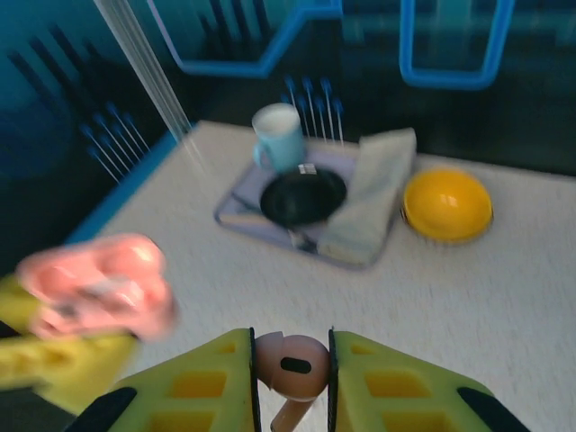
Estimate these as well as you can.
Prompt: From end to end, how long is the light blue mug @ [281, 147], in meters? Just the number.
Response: 0.122

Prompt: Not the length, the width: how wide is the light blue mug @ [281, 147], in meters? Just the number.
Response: 0.080

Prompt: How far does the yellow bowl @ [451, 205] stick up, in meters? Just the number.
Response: 0.080

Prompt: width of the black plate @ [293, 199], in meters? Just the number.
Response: 0.146

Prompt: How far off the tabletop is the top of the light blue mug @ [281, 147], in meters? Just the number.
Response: 0.108

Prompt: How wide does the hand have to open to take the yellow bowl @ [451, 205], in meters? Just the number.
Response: 0.111

